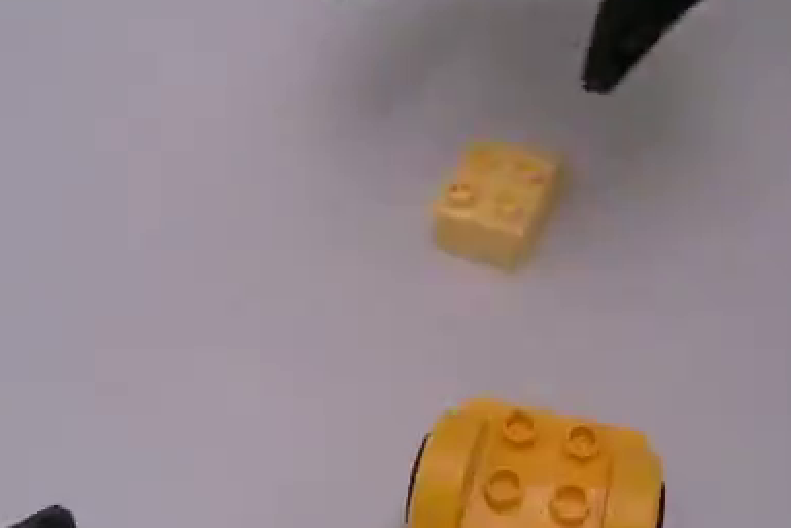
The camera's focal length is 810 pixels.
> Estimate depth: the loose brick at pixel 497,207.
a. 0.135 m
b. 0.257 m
b
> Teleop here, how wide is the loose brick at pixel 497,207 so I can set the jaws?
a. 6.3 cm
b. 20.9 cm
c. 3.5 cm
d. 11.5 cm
c
